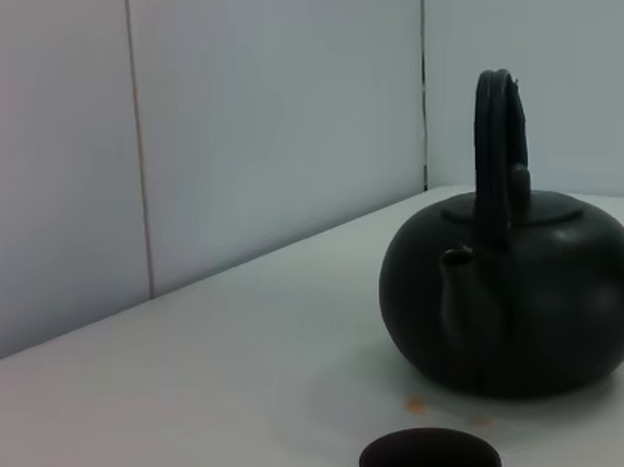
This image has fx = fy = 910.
[request] Which one's nearer, pixel (554, 96) or pixel (484, 410)?
[reply] pixel (484, 410)
[request] I'd like the distance from the camera to the spout. Report lengths in cm. Roughly is fine.
[reply] 38
